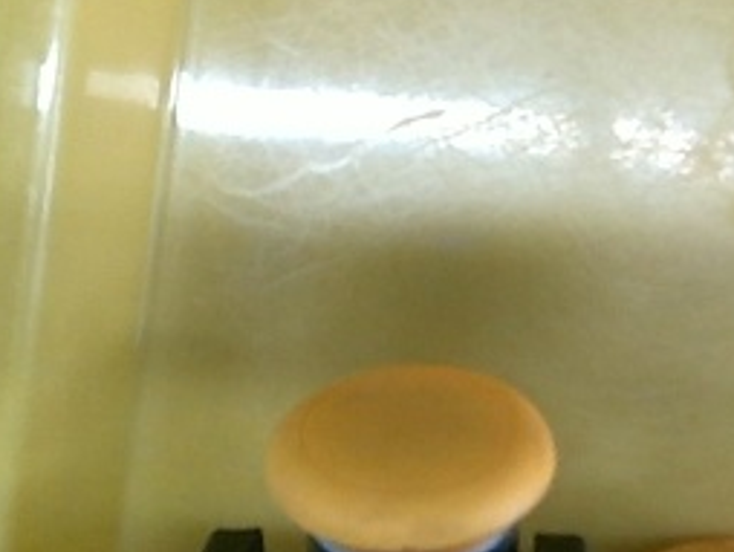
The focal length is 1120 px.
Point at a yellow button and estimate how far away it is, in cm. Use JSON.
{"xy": [408, 463], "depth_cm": 15.1}
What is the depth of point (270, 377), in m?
0.21
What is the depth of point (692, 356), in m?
0.21
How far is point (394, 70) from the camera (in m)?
0.21
